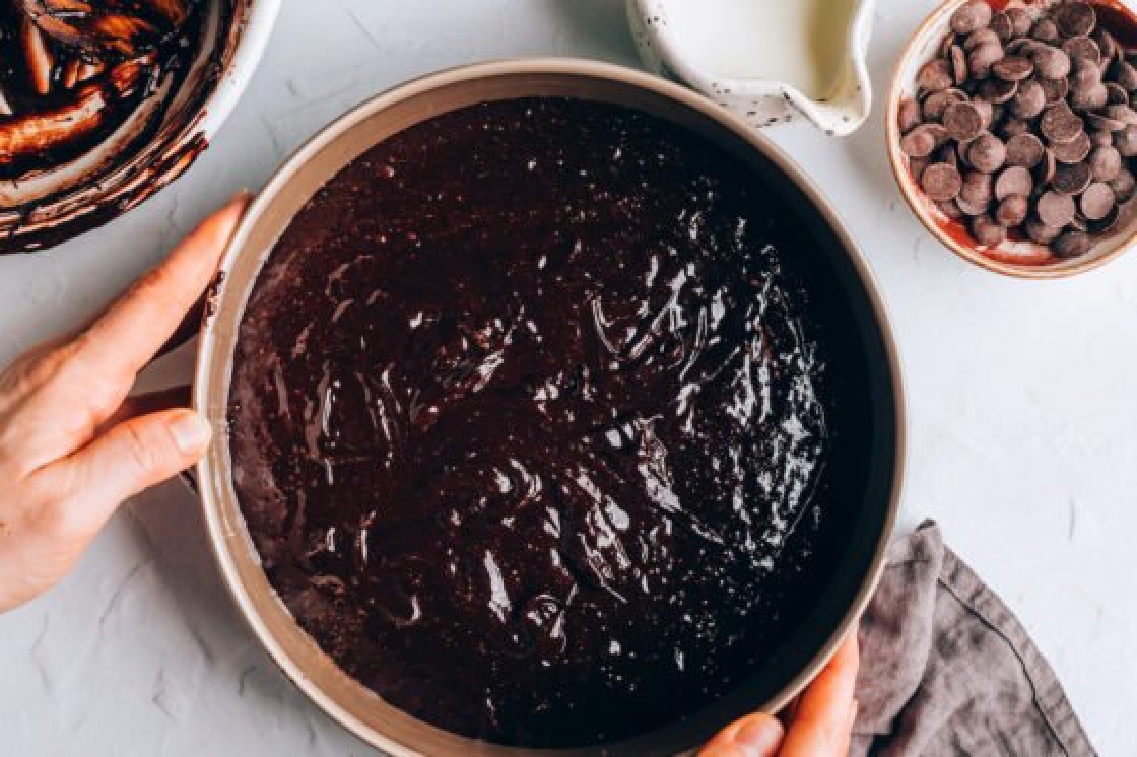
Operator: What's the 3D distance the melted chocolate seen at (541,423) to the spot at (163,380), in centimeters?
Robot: 14.7 cm
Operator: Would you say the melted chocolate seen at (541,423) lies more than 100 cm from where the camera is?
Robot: no
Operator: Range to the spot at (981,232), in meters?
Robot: 0.647 m
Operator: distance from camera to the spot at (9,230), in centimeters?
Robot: 61.0 cm
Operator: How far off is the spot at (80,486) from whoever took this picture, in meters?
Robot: 0.587 m
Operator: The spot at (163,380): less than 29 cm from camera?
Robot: no
